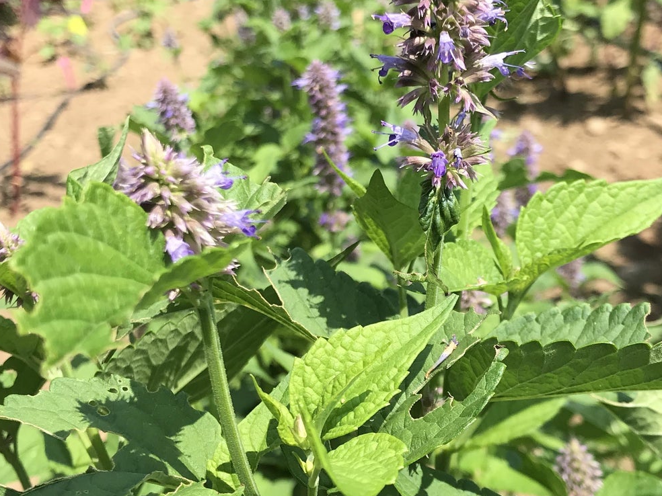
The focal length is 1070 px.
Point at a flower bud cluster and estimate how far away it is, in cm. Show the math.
Pixel: (182, 198)
Opposite edges: (132, 158), (251, 236)
Apparent size = sqrt((251 - 132)^2 + (236 - 158)^2) = 142 px
Actual size: about 3.6 cm
Distance from the camera = focal length * actual size / apparent size = 1070 * 3.6 / 142 = 27.1 cm
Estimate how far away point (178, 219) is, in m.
0.262
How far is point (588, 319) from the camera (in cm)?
34.2
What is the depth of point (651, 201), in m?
0.349
